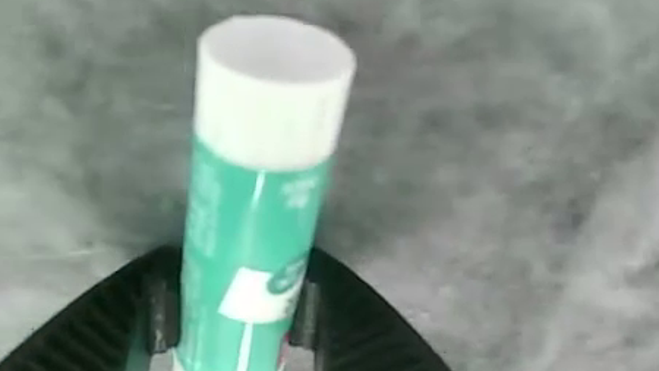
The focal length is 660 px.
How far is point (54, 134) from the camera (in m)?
0.102
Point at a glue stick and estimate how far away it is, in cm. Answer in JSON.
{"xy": [257, 81], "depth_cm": 8.2}
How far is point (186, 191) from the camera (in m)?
0.111
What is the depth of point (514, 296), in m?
0.134
